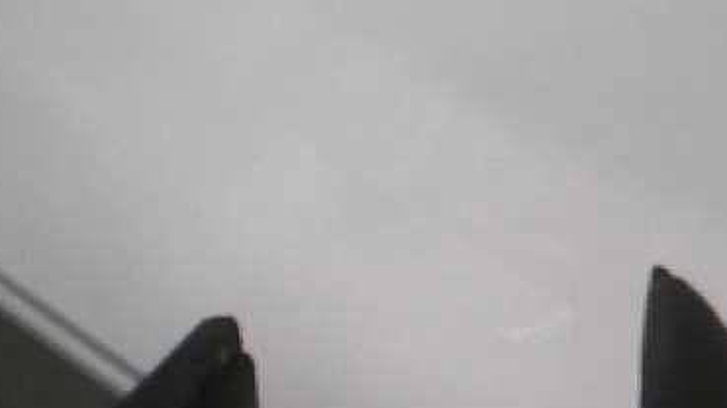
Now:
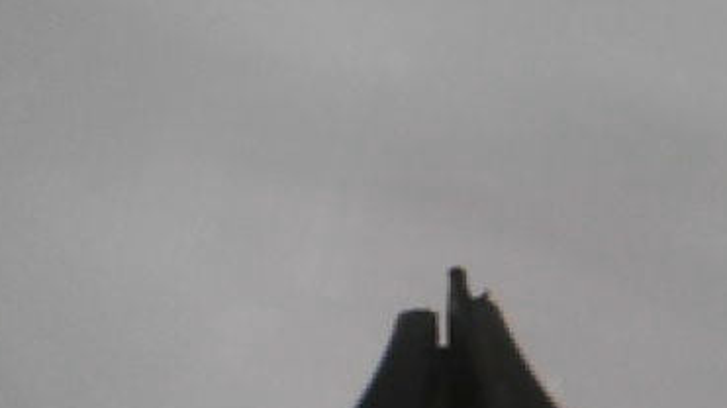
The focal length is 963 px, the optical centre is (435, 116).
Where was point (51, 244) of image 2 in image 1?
[191, 125]
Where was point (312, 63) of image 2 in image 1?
[504, 66]
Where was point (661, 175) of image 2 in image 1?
out of view
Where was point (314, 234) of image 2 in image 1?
[445, 220]
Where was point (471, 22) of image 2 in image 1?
[679, 92]
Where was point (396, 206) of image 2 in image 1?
[534, 229]
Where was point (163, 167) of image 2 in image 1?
[322, 101]
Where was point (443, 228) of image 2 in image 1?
[572, 267]
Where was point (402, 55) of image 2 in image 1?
[597, 95]
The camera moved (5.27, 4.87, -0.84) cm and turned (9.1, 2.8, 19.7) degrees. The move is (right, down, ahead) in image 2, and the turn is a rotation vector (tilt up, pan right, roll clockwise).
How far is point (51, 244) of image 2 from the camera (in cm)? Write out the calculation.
Same point in image 1: (191, 125)
Lens distortion: small
With the camera's turn undone = (191, 125) rotated by (-9.1, -2.8, -19.7) degrees = (180, 371)
Shift in x = 180 - 51 = 129 px
Pixels from centre = 180 - 435 = -255 px
Depth = (focal length * move right - pixels from centre * move ahead) / shift = (963 * 5.27 - (-255) * (-0.84)) / 129 = (5075.01 - 214.2) / 129 = 4860.81 / 129 = 37.7 cm
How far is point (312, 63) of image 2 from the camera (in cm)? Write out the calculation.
Same point in image 1: (504, 66)
Lens distortion: small
With the camera's turn undone = (504, 66) rotated by (-9.1, -2.8, -19.7) degrees = (463, 204)
Shift in x = 463 - 312 = 151 px
Pixels from centre = 463 - 435 = 28 px
Depth = (focal length * move right - pixels from centre * move ahead) / shift = (963 * 5.27 - 28 * (-0.84)) / 151 = (5075.01 - (-23.52)) / 151 = 5098.53 / 151 = 33.8 cm
